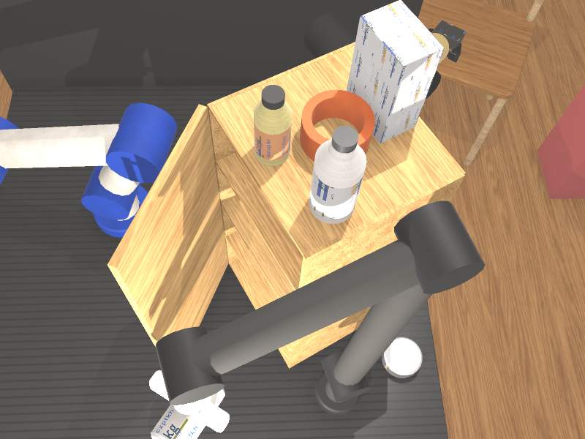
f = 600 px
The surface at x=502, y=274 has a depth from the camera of 2265 mm.
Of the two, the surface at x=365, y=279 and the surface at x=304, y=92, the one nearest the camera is the surface at x=365, y=279.
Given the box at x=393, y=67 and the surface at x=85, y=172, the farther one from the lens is the surface at x=85, y=172.
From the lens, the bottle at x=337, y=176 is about 716 mm away.
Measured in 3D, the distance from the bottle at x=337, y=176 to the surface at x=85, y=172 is 1007 mm.
